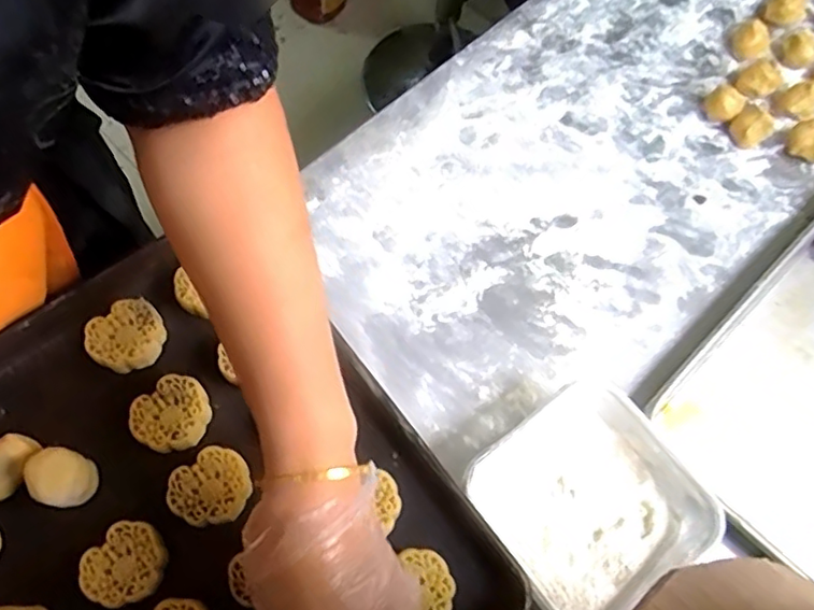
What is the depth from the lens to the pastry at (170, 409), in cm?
50.6
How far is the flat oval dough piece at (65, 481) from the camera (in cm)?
47.8
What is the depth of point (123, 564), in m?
0.459
